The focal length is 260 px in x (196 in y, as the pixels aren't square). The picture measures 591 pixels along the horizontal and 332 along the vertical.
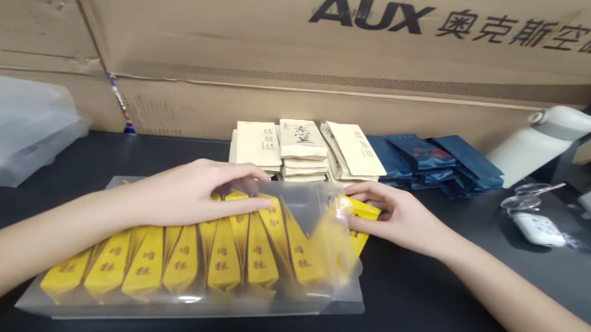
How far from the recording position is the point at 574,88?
1.273 feet

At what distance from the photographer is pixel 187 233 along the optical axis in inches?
9.19

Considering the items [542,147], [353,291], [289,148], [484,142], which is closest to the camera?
[353,291]

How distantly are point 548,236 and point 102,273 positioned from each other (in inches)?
19.36

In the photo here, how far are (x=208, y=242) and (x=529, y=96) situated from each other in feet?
1.666

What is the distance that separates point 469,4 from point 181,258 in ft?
1.410

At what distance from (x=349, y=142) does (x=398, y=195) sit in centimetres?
11.9

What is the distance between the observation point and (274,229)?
0.820 ft

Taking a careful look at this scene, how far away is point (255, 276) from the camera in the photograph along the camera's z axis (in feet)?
0.687

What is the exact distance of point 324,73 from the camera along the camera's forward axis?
34.6cm

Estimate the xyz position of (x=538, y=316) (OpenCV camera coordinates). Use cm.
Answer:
(19.4, 15.8, 22.2)

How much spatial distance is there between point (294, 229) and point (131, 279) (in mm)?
135

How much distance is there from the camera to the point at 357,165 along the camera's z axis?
337mm

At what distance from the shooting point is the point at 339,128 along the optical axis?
0.382 metres

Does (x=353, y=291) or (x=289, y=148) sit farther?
(x=289, y=148)

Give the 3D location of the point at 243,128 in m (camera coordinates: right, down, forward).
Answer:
(-0.076, -0.072, 0.377)

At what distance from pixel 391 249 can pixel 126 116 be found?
0.427 metres

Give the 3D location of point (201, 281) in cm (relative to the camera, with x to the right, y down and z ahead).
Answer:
(-7.1, 11.3, 20.2)

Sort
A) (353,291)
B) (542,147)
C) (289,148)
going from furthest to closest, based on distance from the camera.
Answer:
(542,147) → (289,148) → (353,291)

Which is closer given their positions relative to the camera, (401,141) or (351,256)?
(351,256)

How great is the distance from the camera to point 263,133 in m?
0.369

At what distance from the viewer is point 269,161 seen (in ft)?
1.058
